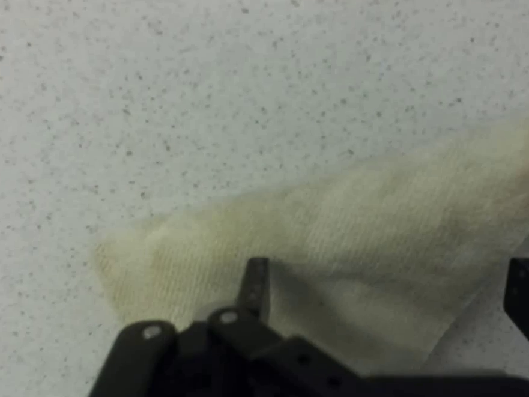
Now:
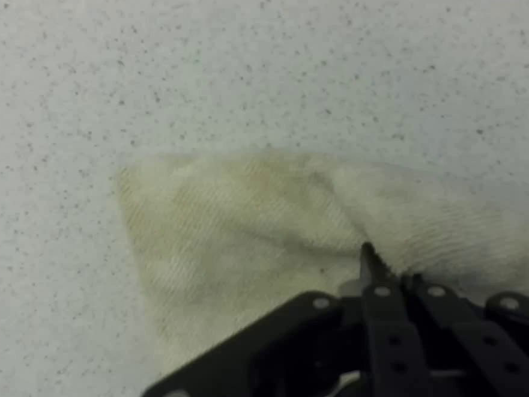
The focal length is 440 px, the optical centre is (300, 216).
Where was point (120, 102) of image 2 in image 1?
[128, 153]
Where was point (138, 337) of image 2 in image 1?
out of view
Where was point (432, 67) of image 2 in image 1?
[459, 99]
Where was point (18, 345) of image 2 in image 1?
out of view
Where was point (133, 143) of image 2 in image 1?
[142, 194]
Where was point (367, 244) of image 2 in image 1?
moved
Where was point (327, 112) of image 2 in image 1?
[349, 151]
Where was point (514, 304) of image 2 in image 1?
on the gripper
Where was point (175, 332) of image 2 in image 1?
hidden
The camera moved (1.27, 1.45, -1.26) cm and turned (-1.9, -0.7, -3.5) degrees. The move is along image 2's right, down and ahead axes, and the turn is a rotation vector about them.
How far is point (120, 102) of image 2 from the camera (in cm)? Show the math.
Match in image 1: (128, 153)
Lens distortion: small
With the camera's turn undone = (128, 153) rotated by (1.9, 0.7, 3.5) degrees = (138, 128)
Parallax in y = 128 - 102 = 26 px
Pixels from centre = 128 - 216 = -88 px
Depth = (focal length * move down - pixels from centre * move ahead) / parallax = (440 * 1.45 - (-88) * (-1.26)) / 26 = (638 - 110.88) / 26 = 527.12 / 26 = 20.3 cm
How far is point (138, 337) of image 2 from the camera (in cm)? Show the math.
Match in image 1: out of view, so can't triangulate
Estimated depth ~ 24.2 cm
